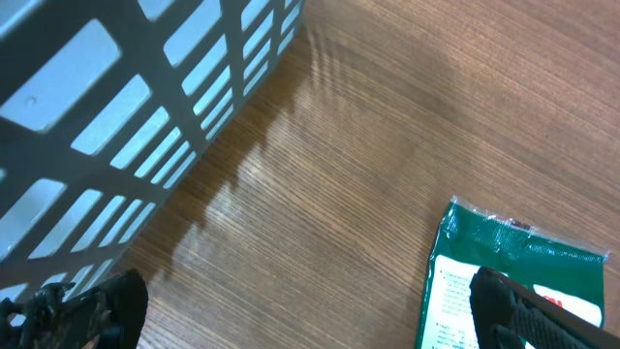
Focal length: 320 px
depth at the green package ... 23.8 centimetres.
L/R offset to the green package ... 18.8 centimetres to the right.
